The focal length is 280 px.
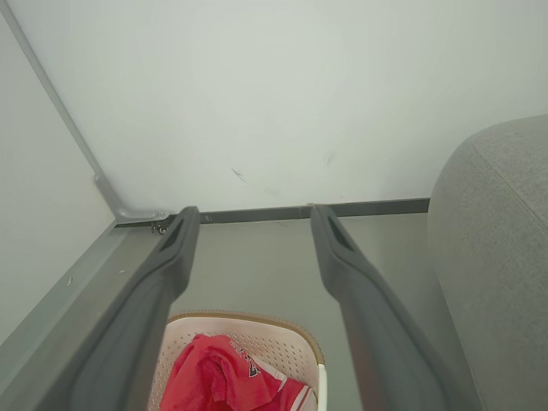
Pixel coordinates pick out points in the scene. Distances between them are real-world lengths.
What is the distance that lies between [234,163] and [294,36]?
0.36 meters

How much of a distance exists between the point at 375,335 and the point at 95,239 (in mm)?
1065

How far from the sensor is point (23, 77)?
2.474 feet

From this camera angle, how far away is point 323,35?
64.3cm

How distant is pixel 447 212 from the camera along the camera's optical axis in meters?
0.46

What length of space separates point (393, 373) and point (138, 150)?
96.5 cm

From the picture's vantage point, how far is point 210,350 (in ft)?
1.33

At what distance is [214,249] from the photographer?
35.41 inches

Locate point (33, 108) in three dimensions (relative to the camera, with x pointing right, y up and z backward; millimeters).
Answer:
(-709, 291, -771)

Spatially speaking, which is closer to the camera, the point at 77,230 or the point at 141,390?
the point at 141,390

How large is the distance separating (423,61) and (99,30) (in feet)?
2.54

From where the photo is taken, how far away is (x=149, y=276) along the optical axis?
0.260ft

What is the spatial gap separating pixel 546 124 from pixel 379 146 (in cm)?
37.8

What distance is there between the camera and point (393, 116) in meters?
0.72

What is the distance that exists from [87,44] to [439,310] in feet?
3.52

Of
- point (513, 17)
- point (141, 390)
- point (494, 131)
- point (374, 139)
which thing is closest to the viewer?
point (141, 390)

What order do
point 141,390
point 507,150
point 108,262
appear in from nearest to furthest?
point 141,390 → point 507,150 → point 108,262

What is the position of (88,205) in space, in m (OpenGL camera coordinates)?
(-0.636, 0.004, -0.908)

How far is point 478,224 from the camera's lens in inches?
14.85

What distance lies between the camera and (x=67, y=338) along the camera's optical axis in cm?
68.9

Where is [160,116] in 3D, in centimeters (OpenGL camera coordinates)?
(-32.9, 26.0, -80.8)

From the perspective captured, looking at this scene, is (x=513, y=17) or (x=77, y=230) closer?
(x=513, y=17)

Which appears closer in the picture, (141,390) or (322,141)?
(141,390)
